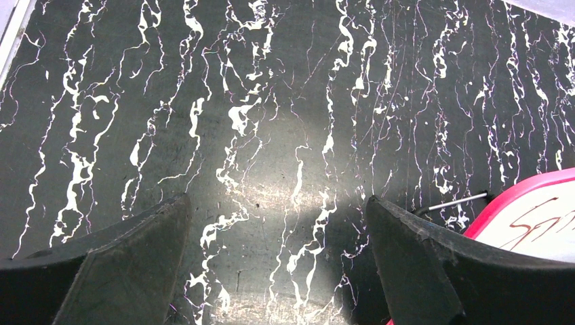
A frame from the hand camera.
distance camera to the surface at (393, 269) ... 115 millimetres.
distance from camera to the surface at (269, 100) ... 390 millimetres.
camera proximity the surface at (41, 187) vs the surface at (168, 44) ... The surface at (41, 187).
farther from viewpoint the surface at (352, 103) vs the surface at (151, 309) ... The surface at (352, 103).
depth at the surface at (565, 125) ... 523 millimetres.
